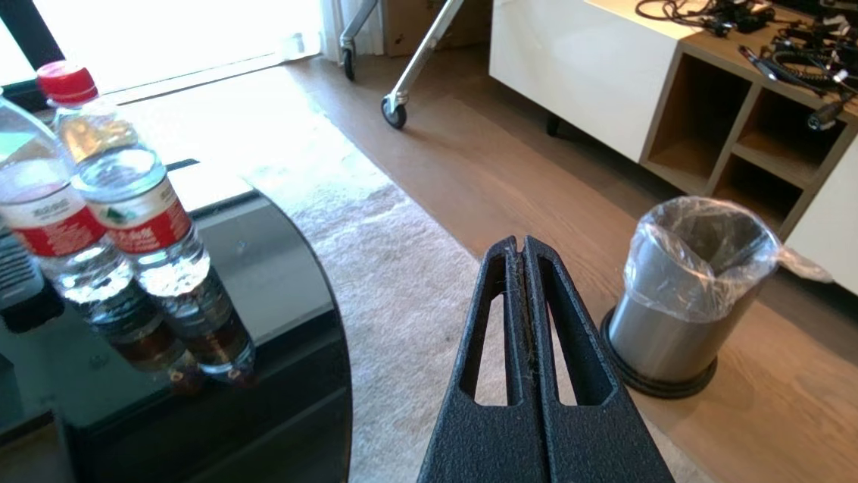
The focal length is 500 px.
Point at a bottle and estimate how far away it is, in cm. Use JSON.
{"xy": [122, 183], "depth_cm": 38.1}
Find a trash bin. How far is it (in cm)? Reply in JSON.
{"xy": [677, 283], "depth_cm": 71.5}
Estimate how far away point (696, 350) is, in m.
0.835
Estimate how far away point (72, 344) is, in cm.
43.5
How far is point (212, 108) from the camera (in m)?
1.580
